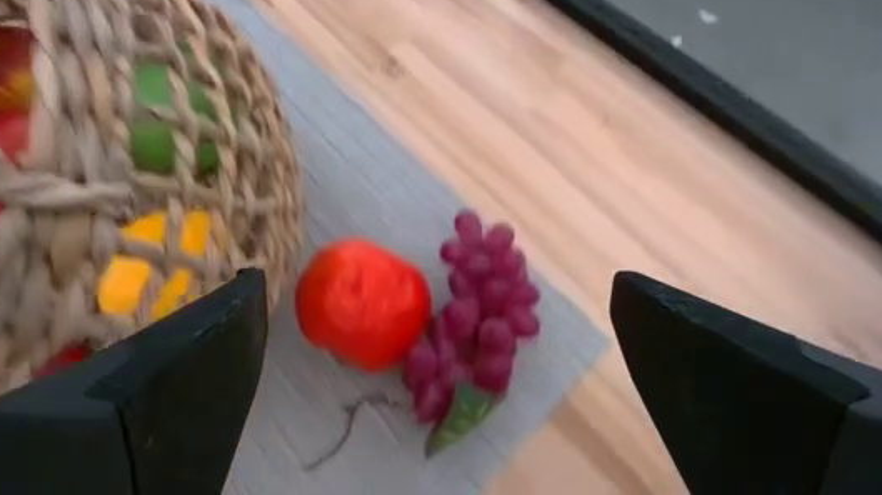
- the small red-orange fruit, width
(in centimeters) Round it. Don't use digits.
- seven centimetres
- From the camera, how far is the small red-orange fruit? (in centimeters) Round it. Don't use digits.
- twenty-eight centimetres
